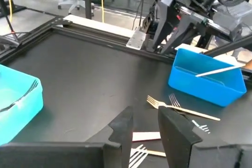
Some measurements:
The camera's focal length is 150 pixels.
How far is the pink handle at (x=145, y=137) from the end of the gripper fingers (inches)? I'd put it at 8.1 inches.
